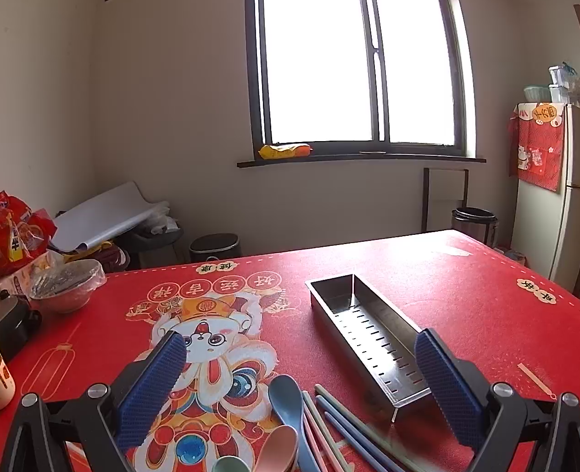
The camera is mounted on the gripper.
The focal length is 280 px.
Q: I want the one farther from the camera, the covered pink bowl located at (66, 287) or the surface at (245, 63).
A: The surface at (245, 63), by depth.
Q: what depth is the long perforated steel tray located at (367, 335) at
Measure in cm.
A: Its depth is about 38.1 centimeters.
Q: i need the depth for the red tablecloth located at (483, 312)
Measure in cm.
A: Looks like 38.7 centimeters.
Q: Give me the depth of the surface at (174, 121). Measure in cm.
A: Depth: 121.3 centimeters.
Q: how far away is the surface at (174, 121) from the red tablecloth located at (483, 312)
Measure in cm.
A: My estimate is 139.5 centimeters.
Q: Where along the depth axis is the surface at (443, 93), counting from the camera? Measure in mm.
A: Looks like 1517 millimeters.
